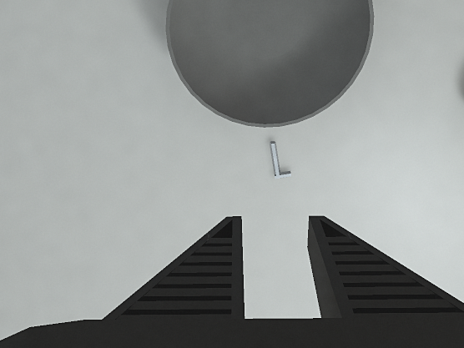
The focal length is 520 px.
end effector tip to the hex key distance (inches) = 14.1
end effector tip to the bowl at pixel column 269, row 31 distance (inches) = 12.9
end effector tip to the spot at pixel column 224, row 171 distance (inches) = 14.4
